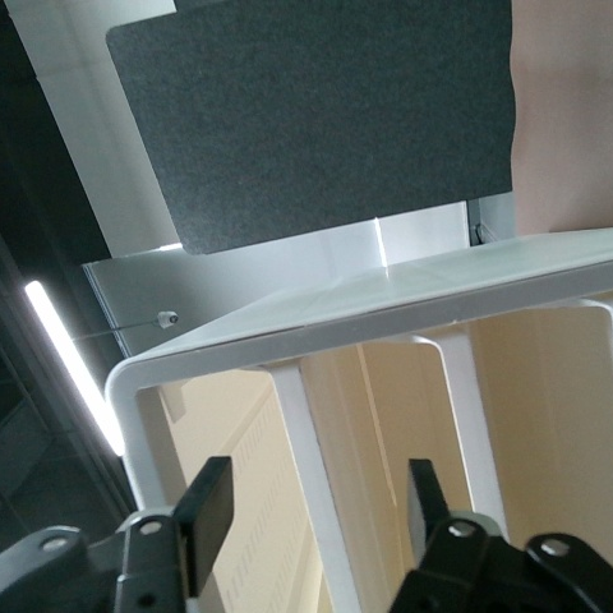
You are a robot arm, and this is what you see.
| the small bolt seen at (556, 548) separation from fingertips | 8.2 cm |
